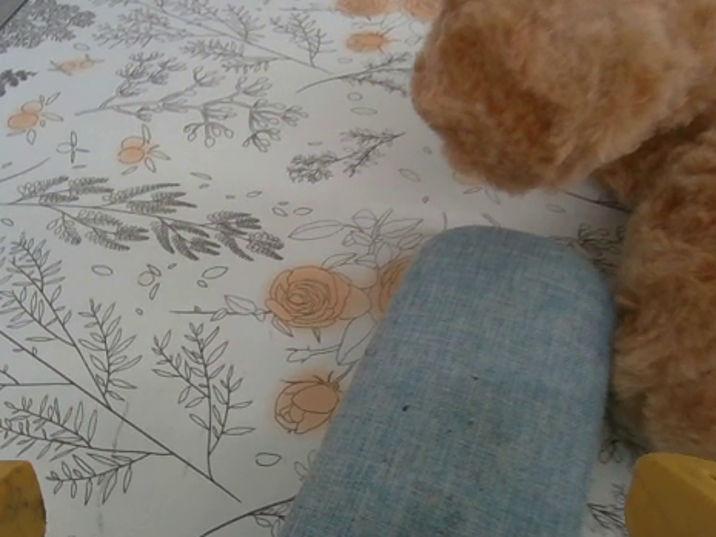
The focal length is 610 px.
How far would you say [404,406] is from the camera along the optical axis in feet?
0.470

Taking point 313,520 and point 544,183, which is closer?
point 313,520

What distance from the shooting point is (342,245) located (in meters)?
0.223

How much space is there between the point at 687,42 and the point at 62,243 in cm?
20.9

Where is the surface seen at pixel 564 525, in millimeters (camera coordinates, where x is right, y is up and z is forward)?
(43, -54, 130)

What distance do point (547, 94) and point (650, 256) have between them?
0.201ft

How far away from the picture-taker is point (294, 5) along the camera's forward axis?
33.3cm

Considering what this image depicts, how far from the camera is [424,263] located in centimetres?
17.7

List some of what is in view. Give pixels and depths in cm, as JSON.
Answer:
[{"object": "grey-blue pouch", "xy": [451, 419], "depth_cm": 14.1}, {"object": "teddy bear", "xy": [667, 142], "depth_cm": 20.1}]

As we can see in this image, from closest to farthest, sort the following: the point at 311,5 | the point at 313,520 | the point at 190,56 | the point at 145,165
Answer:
1. the point at 313,520
2. the point at 145,165
3. the point at 190,56
4. the point at 311,5

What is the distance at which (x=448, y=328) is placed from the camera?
15.7cm

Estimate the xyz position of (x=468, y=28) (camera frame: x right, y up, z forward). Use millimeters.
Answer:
(24, 53, 135)

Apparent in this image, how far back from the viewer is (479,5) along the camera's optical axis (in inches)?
5.30

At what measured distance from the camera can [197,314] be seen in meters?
0.200

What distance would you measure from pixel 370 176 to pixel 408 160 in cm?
1.9

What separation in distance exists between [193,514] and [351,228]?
0.114 meters

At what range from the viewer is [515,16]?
130 mm

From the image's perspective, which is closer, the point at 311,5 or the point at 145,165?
the point at 145,165
